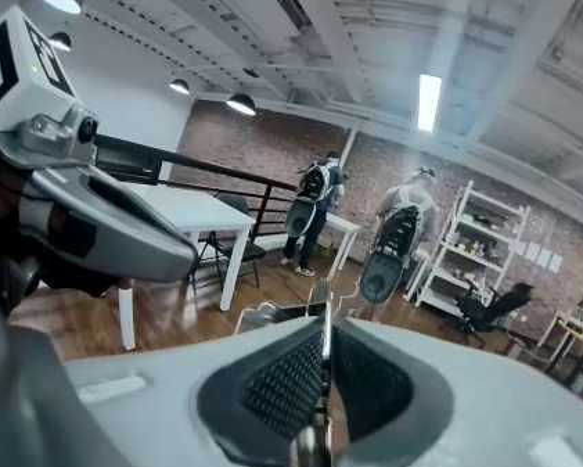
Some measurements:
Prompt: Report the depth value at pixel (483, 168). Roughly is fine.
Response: Pixel (483, 168) sits about 241 centimeters away.

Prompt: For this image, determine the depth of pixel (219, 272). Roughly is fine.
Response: Approximately 178 centimeters.

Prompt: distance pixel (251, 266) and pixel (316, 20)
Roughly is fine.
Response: That's roughly 272 centimeters.

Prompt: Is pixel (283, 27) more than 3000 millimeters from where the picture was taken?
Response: No

